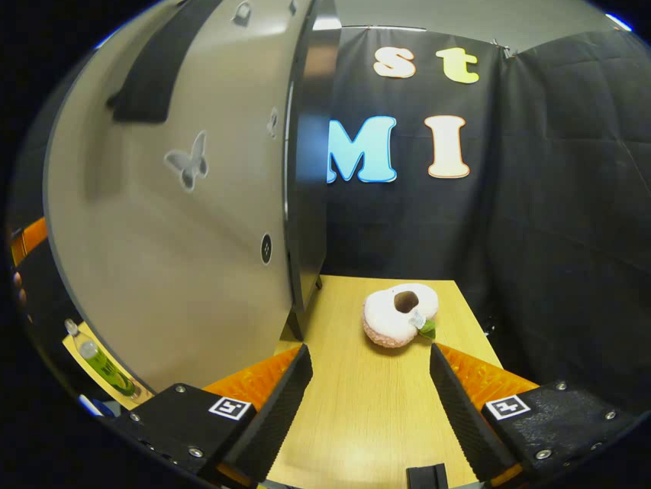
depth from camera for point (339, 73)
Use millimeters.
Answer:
791
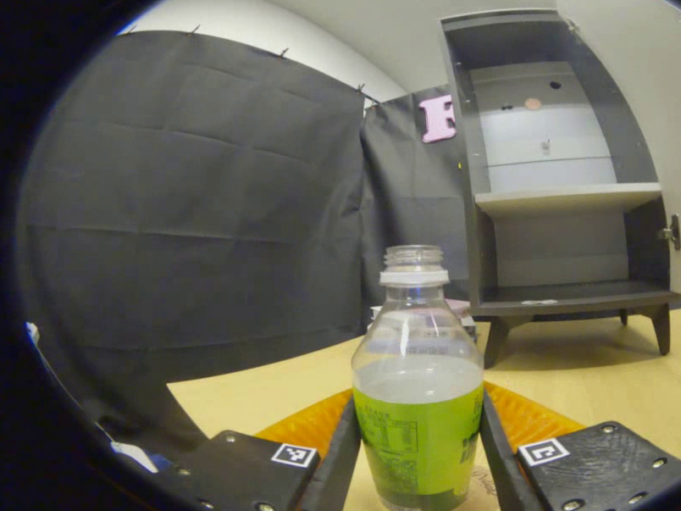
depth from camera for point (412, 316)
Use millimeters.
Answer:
109
